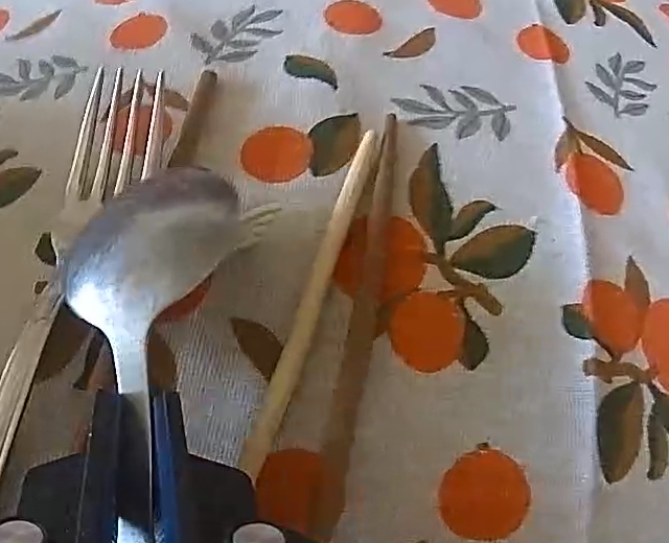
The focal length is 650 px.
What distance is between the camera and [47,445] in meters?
0.129

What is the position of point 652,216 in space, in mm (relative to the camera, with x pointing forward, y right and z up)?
(174, 96, 15)

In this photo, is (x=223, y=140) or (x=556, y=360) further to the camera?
(x=223, y=140)

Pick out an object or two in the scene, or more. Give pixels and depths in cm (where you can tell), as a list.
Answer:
- metal spoon (145, 240): 14.2 cm
- metal fork (83, 219)

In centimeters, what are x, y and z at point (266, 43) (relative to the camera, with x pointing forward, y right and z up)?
(20.7, -2.0, 7.6)

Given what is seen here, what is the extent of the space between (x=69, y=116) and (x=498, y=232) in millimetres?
133

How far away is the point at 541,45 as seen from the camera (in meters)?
0.212

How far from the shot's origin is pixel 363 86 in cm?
19.5

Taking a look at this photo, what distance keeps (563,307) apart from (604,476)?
0.043m

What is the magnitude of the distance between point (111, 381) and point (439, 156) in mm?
108

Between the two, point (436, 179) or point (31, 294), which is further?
point (436, 179)

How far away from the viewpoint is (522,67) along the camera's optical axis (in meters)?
0.205

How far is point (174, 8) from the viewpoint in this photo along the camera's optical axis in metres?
0.217

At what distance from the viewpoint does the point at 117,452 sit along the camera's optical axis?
9.5 centimetres

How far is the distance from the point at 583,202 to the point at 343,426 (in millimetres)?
95

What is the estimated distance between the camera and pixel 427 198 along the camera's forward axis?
17.2 centimetres

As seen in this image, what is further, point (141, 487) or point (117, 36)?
point (117, 36)

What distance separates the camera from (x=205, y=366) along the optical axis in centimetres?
14.3
